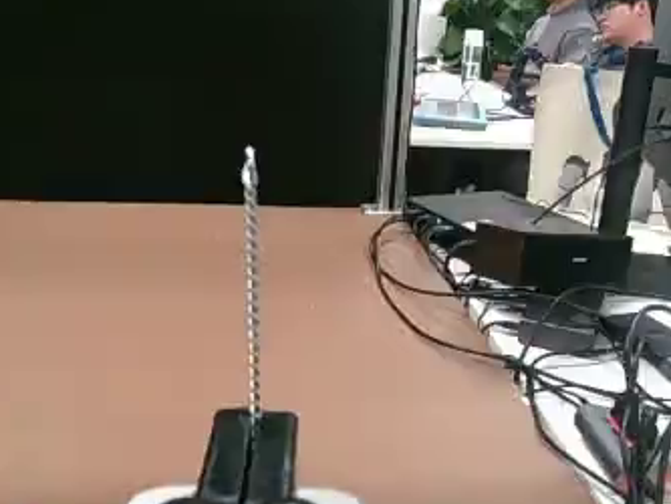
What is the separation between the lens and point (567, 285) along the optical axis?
1.026 m

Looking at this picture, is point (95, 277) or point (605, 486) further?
point (95, 277)

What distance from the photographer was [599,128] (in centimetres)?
141.5

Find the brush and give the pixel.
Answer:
[252, 295]

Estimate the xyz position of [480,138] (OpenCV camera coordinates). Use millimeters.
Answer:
(380, -302, 2052)

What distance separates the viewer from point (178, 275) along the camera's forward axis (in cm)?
102.9

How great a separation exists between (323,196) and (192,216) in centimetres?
23.1

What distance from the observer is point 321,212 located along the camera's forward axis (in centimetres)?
132.9

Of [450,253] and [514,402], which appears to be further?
[450,253]

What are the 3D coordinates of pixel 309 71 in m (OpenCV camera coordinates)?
(-0.044, -0.299, 1.272)

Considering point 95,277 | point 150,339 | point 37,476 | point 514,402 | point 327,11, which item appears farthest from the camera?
point 327,11

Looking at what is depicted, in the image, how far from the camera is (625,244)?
3.414 feet

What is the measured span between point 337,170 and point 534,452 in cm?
72.2

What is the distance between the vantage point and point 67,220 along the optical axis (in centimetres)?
120.1

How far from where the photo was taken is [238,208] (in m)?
1.325

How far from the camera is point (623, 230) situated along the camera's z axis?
3.787ft

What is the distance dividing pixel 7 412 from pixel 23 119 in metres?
0.679

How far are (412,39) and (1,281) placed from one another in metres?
0.738
